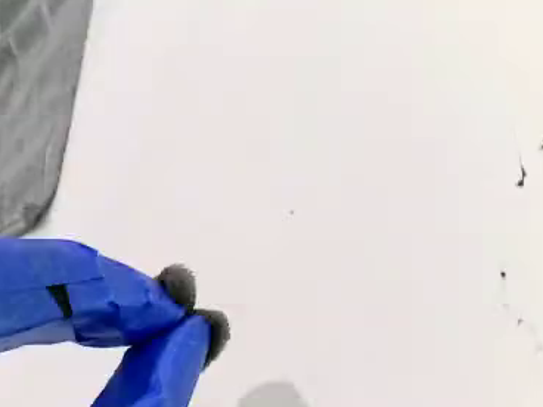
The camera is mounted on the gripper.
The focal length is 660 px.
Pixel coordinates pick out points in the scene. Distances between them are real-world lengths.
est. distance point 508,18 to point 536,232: 2.4in
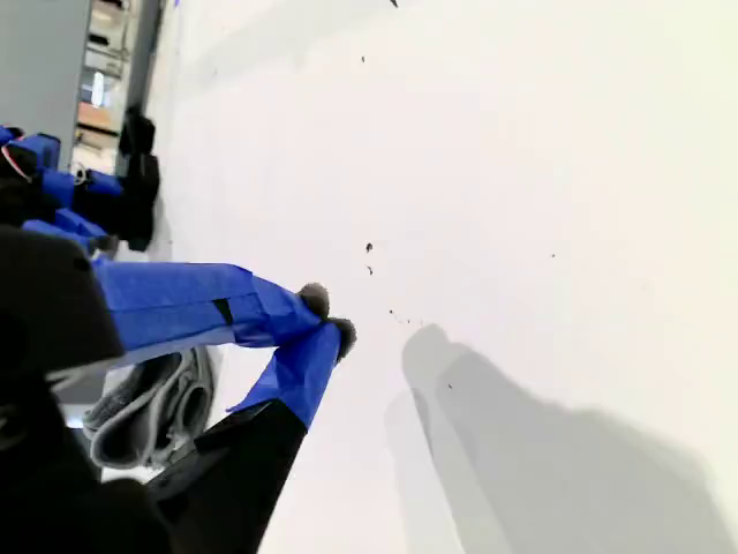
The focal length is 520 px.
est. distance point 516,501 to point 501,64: 4.4in
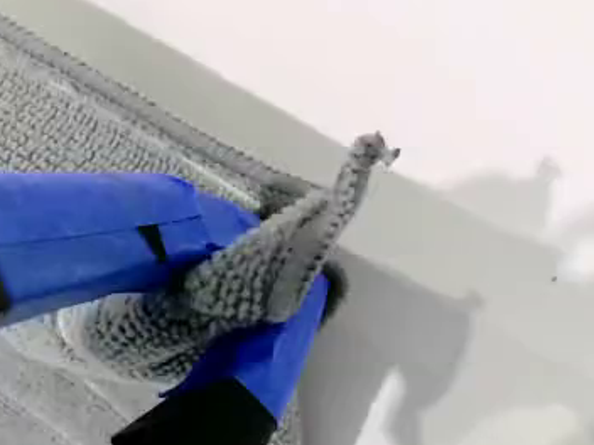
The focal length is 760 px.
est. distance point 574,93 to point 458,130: 1.0in
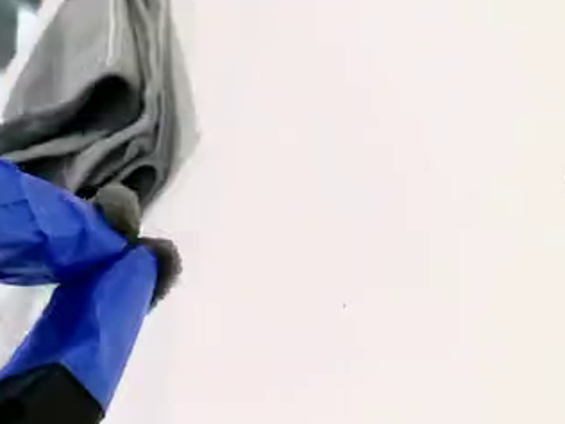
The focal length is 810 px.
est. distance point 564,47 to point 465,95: 1.0in
